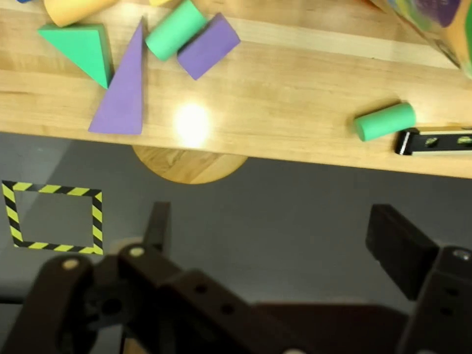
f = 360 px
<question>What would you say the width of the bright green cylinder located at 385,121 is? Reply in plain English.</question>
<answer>To fit around the bright green cylinder located at 385,121, the fingers should spread 37 millimetres.</answer>
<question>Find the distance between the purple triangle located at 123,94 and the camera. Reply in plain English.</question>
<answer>From the lens, the purple triangle located at 123,94 is about 472 millimetres away.</answer>
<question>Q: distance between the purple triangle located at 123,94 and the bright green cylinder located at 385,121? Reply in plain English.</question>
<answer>Between the purple triangle located at 123,94 and the bright green cylinder located at 385,121, the distance is 366 millimetres.</answer>
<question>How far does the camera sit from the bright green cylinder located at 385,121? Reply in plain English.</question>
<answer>The estimated depth of the bright green cylinder located at 385,121 from the camera is 512 millimetres.</answer>
